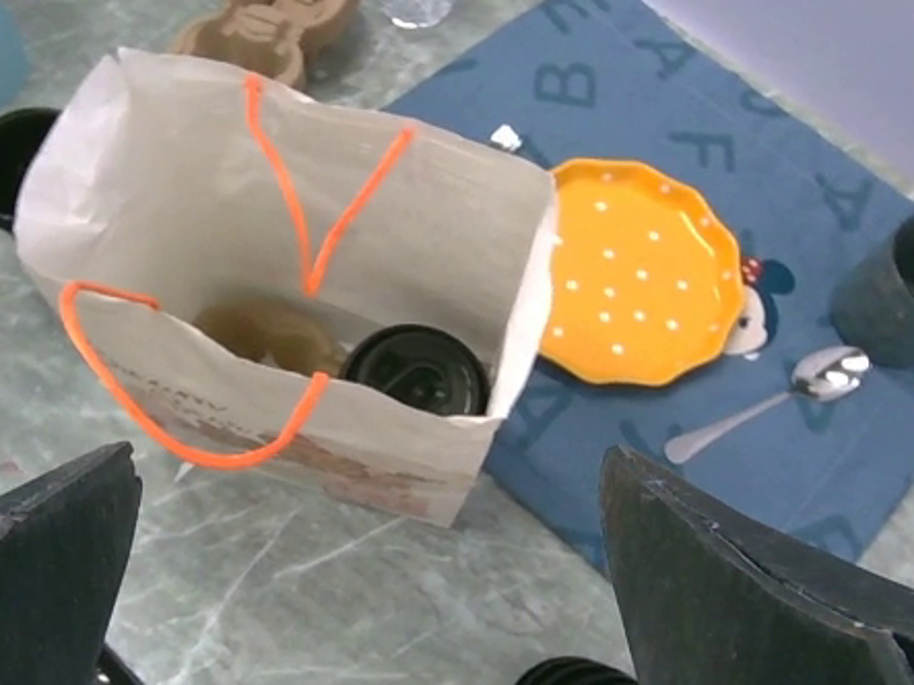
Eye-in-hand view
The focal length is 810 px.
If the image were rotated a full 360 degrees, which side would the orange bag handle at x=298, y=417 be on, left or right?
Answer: Left.
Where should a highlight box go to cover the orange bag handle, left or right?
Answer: Left.
